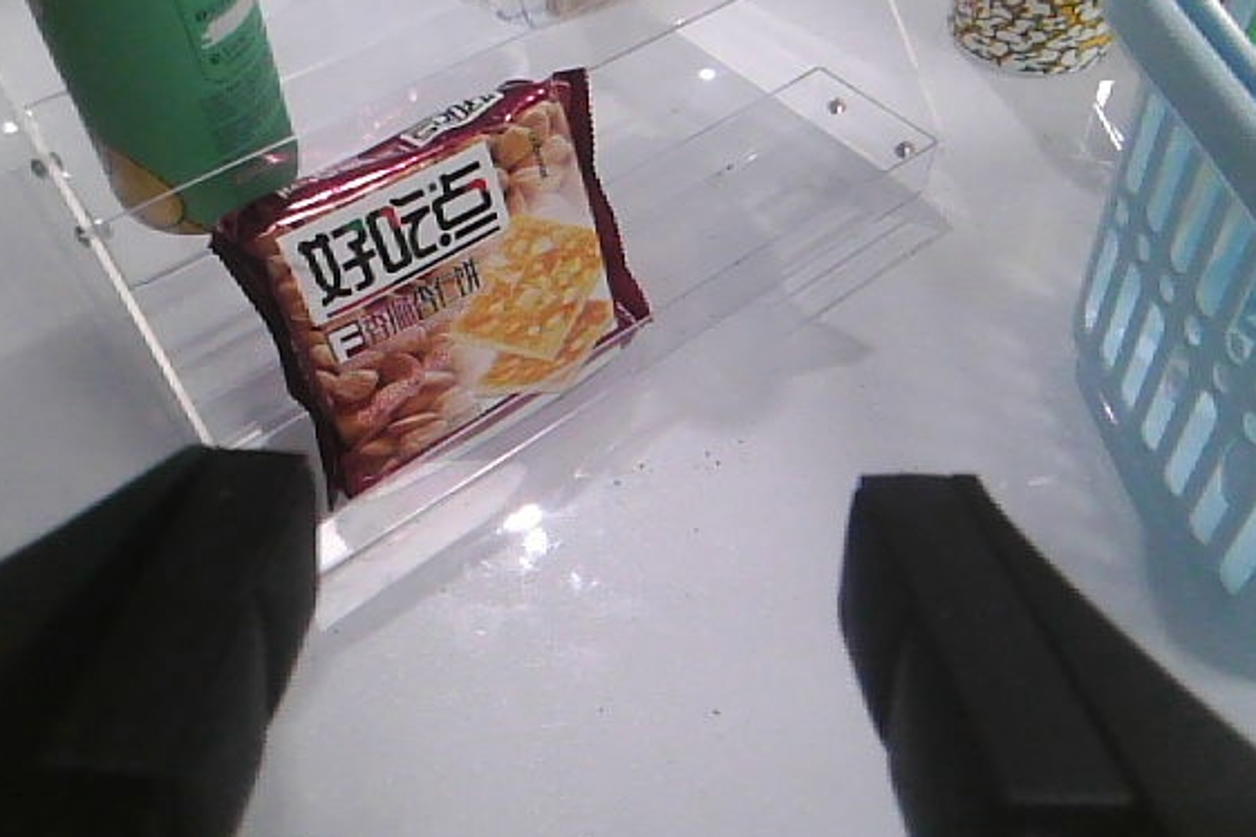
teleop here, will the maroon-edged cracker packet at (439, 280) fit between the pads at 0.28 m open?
yes

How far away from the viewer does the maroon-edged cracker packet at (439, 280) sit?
38.4 cm

